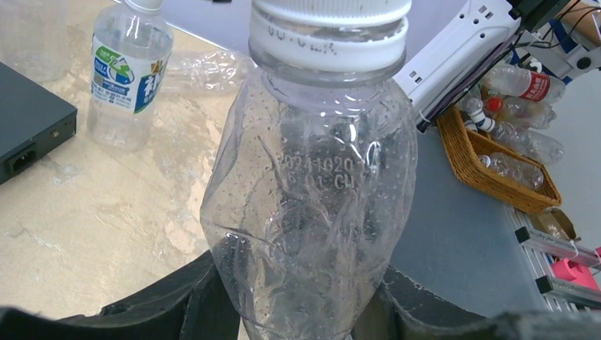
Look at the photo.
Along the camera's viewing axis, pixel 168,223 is 414 mm out.
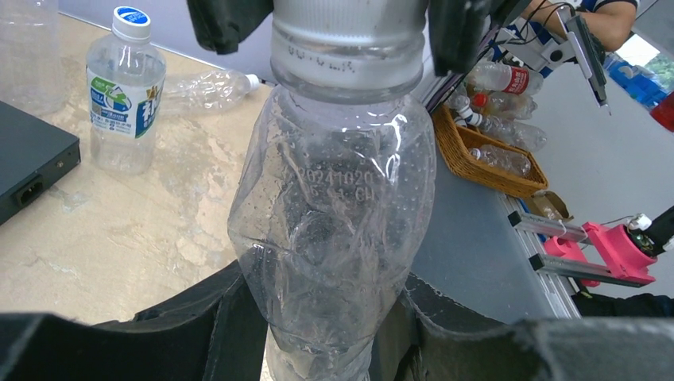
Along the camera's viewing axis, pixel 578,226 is 909 mm out.
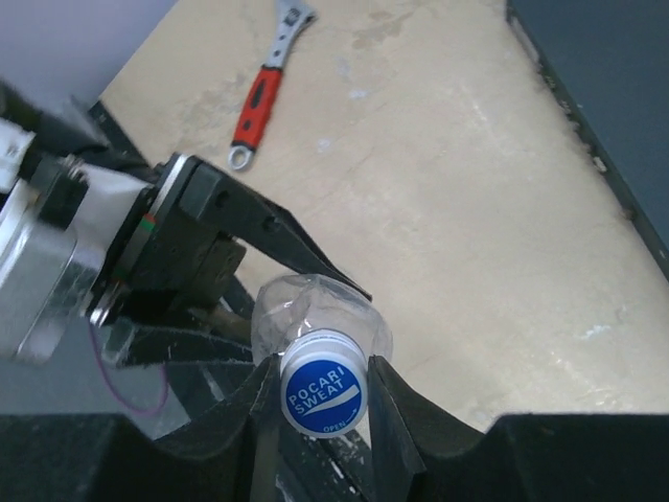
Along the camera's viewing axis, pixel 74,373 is 595 mm out.
